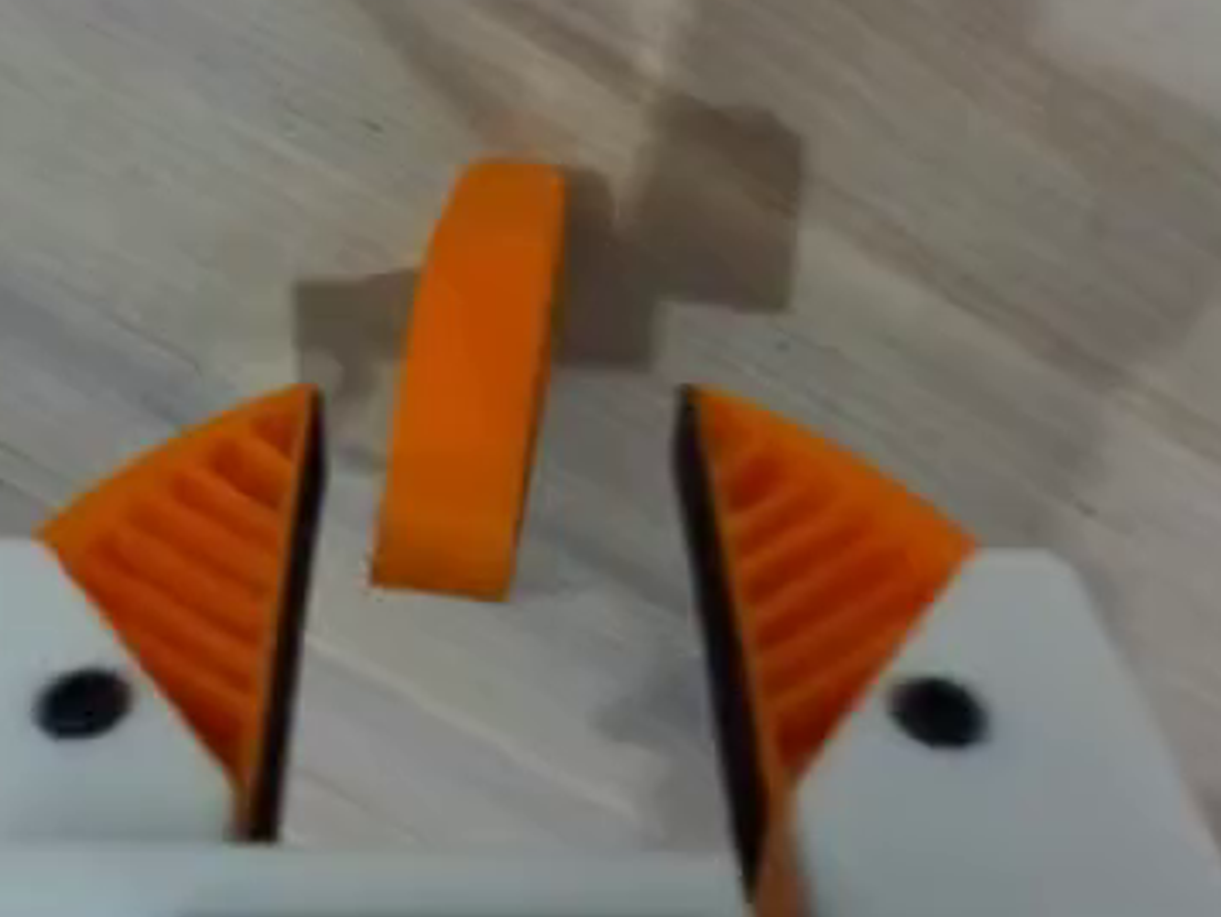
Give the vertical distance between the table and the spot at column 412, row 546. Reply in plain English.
Measured up from the table, the spot at column 412, row 546 is at 8.7 cm.

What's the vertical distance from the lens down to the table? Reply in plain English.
The lens's height over the table is 23.5 cm.

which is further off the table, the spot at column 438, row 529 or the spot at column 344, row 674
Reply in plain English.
The one that's higher is the spot at column 438, row 529.

